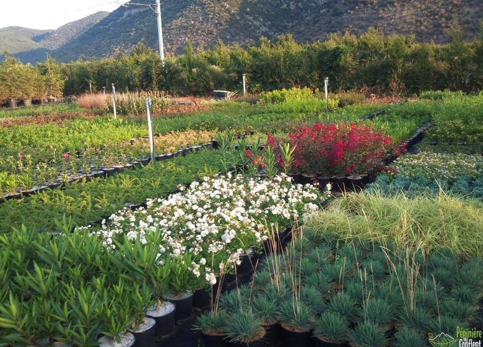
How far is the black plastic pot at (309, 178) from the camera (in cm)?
632.4
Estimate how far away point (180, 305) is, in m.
3.00
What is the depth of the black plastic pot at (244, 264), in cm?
372.5
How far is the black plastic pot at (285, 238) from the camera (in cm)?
438.3
